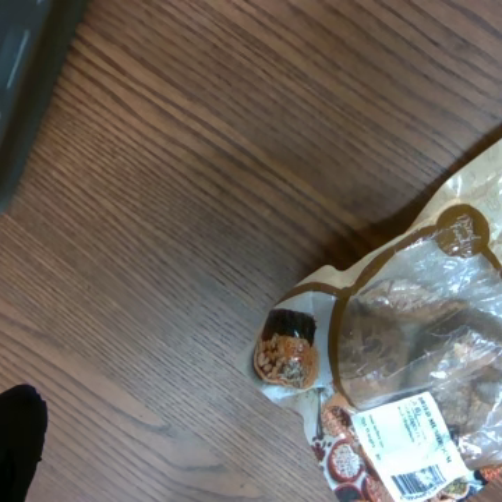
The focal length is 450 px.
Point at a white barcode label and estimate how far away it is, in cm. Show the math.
Position in the image: (410, 448)
Edge pixels: (374, 464), (446, 430)
Size in the image = sqrt((446 - 374)^2 + (464 - 430)^2) = 80 px
True size: about 3.7 cm
Depth = focal length * true size / size in the image = 450 * 3.7 / 80 = 20.8 cm
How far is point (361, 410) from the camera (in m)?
0.21
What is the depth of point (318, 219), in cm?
22.5
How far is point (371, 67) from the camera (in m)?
0.20
